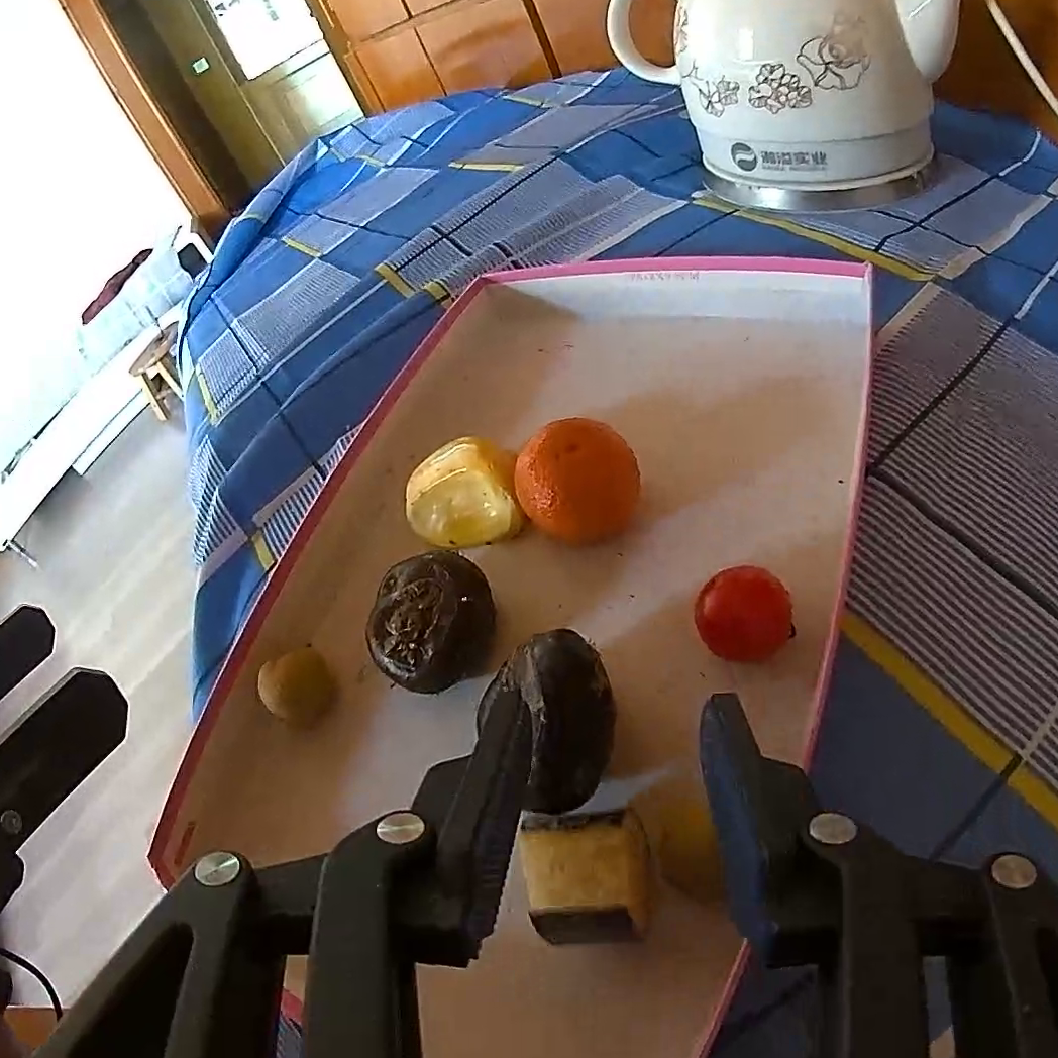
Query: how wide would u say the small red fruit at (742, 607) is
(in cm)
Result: 2.5 centimeters
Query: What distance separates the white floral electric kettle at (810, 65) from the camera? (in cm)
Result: 22.6 centimeters
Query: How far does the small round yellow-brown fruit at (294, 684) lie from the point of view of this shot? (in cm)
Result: 18.5 centimeters
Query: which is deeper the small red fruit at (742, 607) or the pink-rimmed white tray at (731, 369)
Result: The pink-rimmed white tray
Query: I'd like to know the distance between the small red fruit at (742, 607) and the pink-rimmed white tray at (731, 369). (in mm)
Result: 116 millimeters
